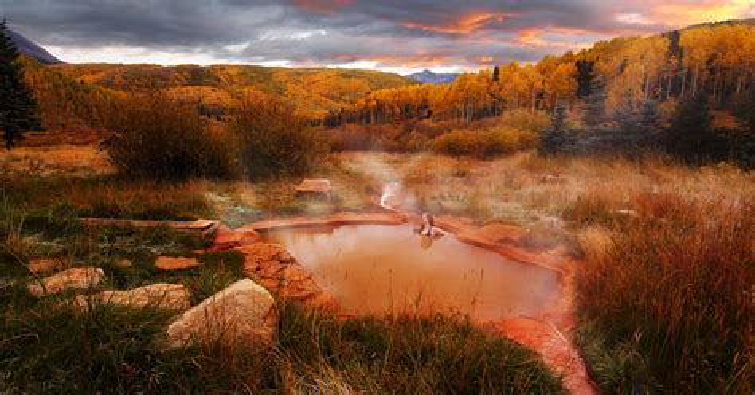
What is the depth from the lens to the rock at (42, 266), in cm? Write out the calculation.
Edge pixels: (27, 267), (61, 263)
True size across the view ≈ 29.6 cm
Size in the image = √((61 - 27)² + (267 - 263)²) = 34 px
Focal length ≈ 410 px
Distance = focal length · true size / size in the image = 410 · 29.6 / 34 = 356.9 cm
